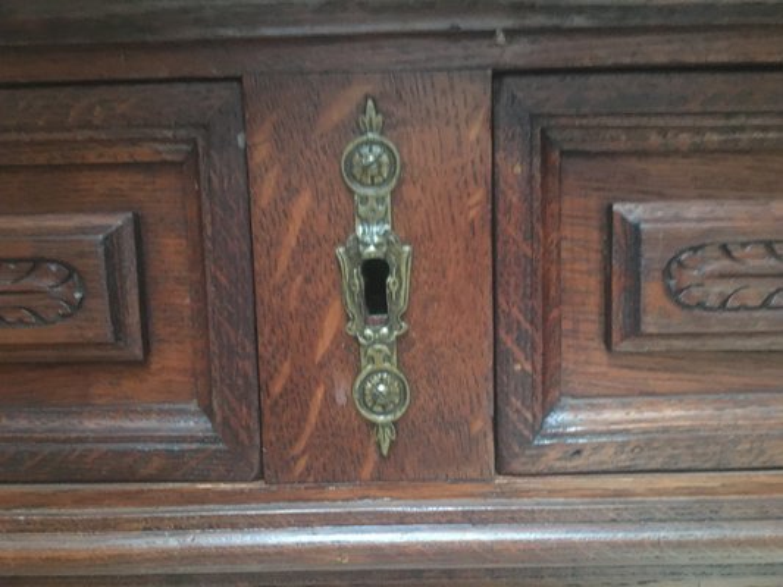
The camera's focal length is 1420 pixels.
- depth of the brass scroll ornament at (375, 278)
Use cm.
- Its depth is about 50.6 cm.
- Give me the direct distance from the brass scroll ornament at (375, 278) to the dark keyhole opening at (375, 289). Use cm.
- It's about 0.5 cm.
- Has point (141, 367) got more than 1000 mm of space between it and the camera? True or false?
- False
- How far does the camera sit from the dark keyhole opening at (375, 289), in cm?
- 50.8 cm.
